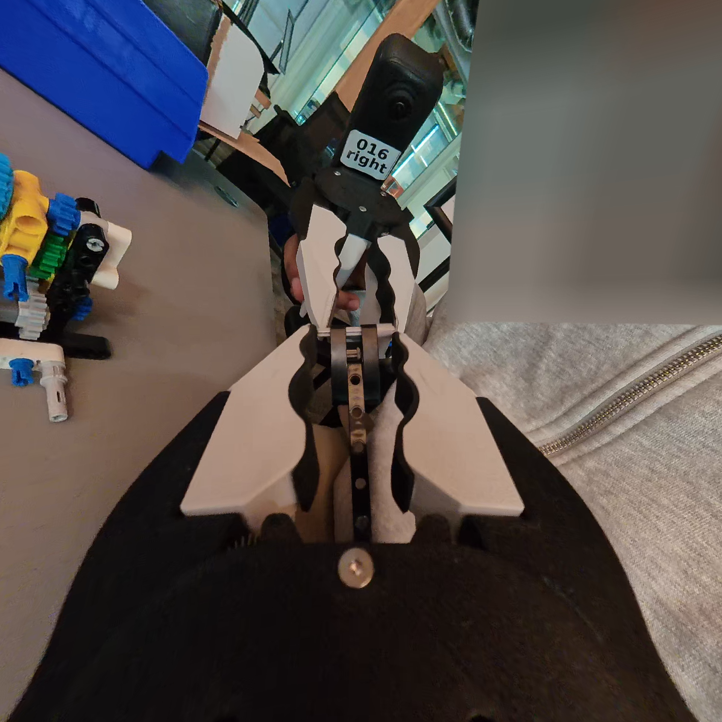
Any idea how far the point at [487, 486] is from the point at [21, 719]?
Options: 11 centimeters | 8 centimeters
Answer: 8 centimeters
Can you tell how far the point at [257, 185] is from the camera?
Options: 168 centimeters | 42 centimeters | 84 centimeters
Answer: 168 centimeters
how far apart the point at [572, 442] and the point at [0, 622]
Options: 110 centimeters | 23 centimeters | 50 centimeters
Answer: 23 centimeters
